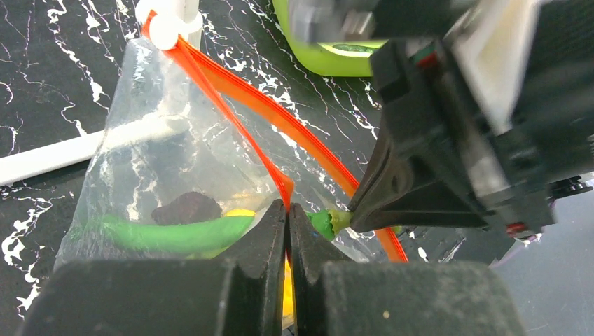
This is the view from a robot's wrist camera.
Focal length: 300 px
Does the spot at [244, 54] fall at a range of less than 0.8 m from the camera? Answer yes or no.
Yes

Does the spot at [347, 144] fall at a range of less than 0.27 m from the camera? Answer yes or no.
No

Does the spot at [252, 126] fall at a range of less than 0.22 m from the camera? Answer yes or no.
No

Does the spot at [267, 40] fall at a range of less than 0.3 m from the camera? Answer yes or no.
No

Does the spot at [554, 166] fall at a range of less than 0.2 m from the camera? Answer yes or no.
Yes

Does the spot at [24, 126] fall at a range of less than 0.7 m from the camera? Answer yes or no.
Yes

